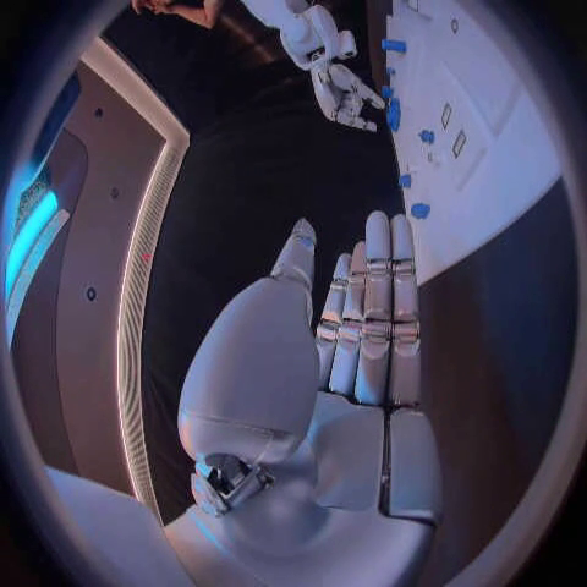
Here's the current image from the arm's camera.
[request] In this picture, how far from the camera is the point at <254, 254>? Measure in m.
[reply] 0.83 m.
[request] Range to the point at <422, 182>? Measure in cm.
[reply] 18 cm.
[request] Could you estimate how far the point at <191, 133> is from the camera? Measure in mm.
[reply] 1438 mm.
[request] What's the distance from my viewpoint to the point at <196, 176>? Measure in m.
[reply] 1.23 m.
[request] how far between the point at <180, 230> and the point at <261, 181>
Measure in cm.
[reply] 84 cm.
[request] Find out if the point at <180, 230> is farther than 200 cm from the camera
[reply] Nope.
